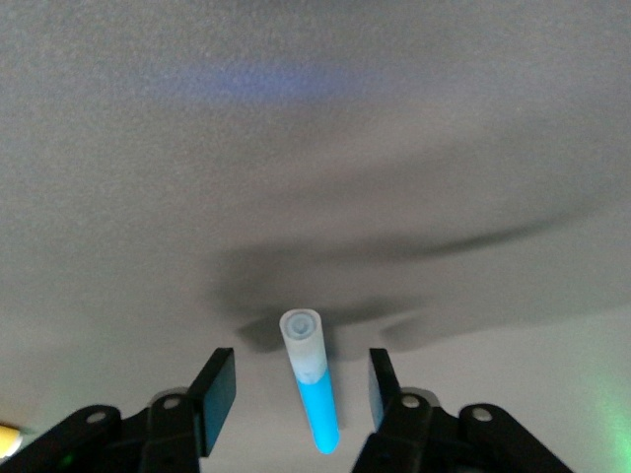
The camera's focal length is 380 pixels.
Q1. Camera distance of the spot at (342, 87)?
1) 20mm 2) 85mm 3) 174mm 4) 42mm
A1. 2

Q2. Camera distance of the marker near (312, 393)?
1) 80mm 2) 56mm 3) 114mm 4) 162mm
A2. 4

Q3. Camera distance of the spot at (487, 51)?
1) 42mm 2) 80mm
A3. 2

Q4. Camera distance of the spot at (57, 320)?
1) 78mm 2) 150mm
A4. 2

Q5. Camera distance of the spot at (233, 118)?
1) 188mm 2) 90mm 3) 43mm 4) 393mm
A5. 2

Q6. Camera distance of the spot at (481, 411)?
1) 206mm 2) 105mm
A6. 2

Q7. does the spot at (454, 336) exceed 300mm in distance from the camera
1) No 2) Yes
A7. 1

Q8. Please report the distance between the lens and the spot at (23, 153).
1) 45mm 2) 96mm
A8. 2

